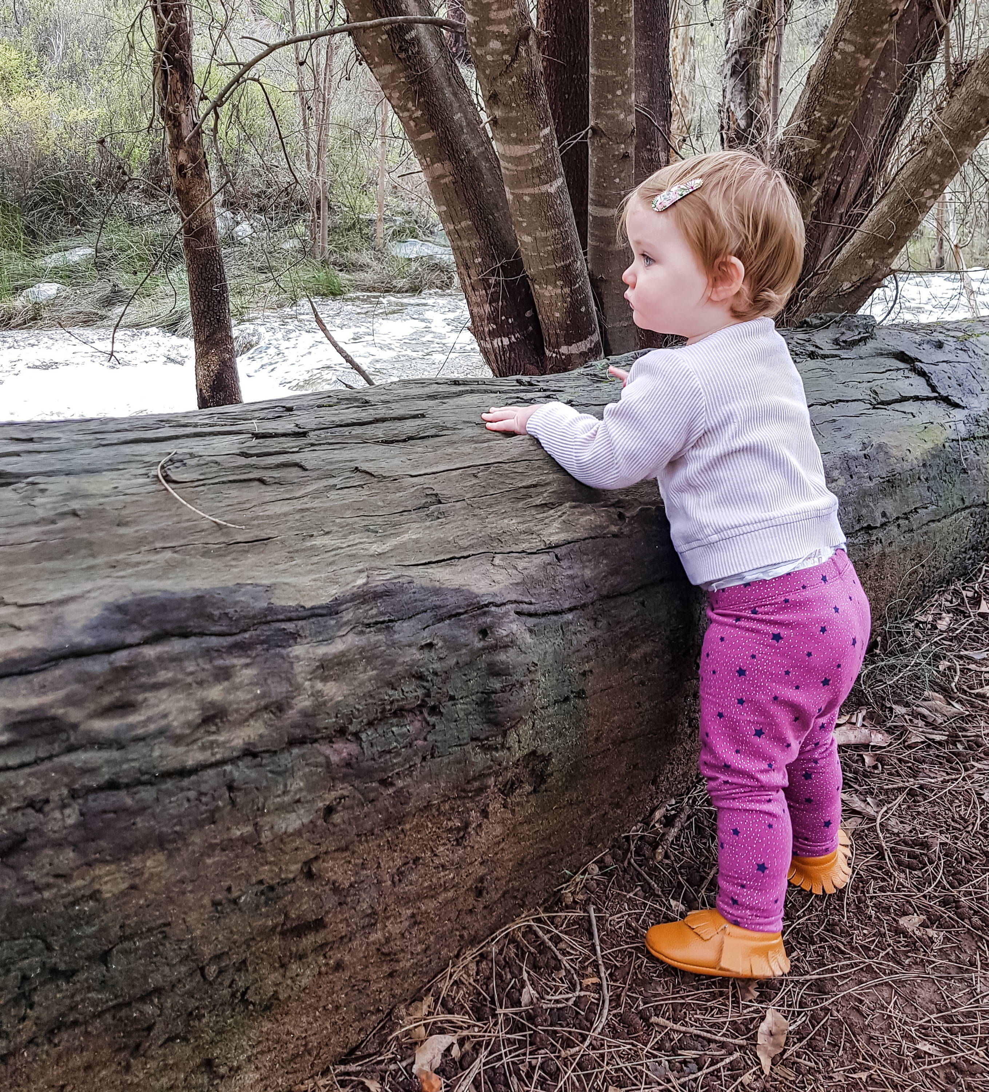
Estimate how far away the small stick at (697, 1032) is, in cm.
150.6
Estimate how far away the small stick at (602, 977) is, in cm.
157.8
